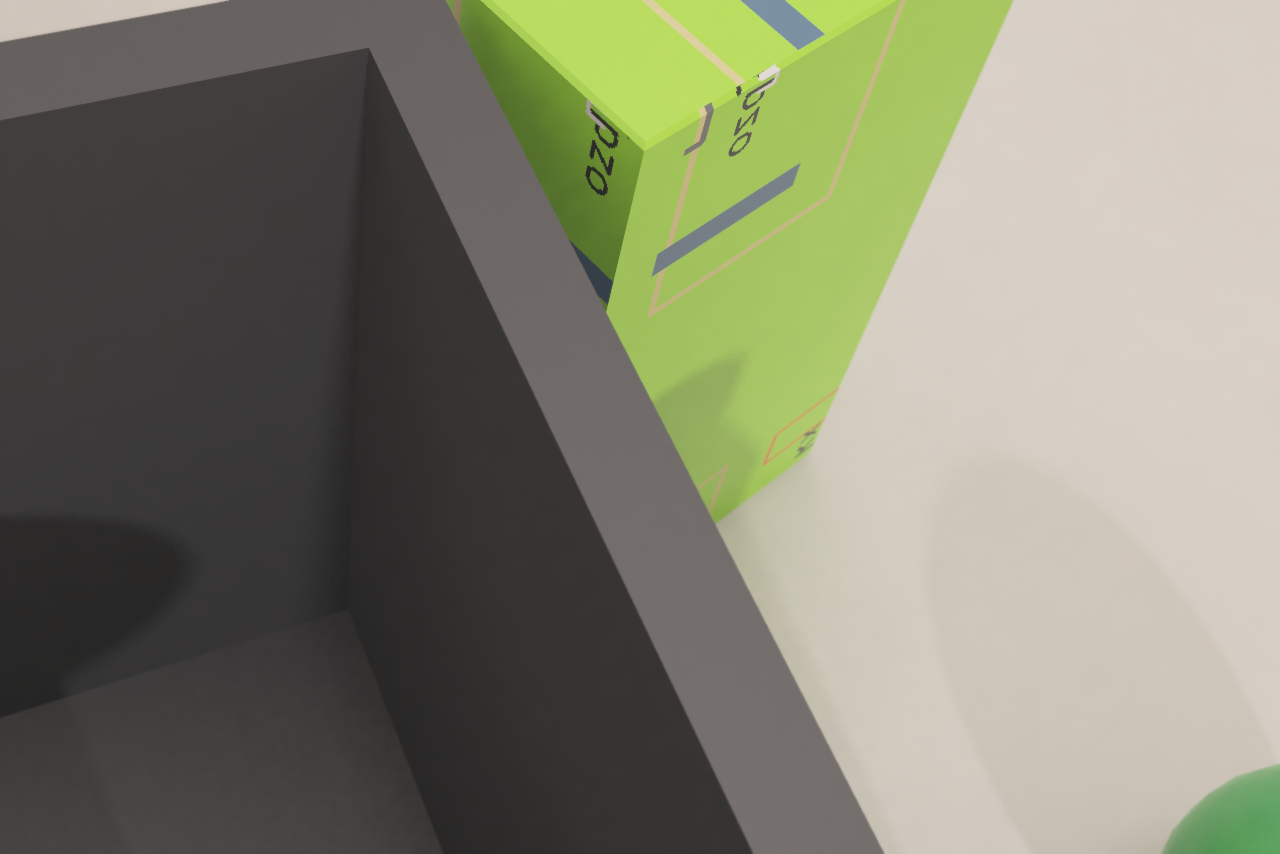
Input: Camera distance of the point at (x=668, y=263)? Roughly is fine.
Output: 11in
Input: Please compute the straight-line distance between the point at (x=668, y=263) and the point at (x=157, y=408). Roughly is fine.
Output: 3in
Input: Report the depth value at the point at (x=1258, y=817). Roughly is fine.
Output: 13in
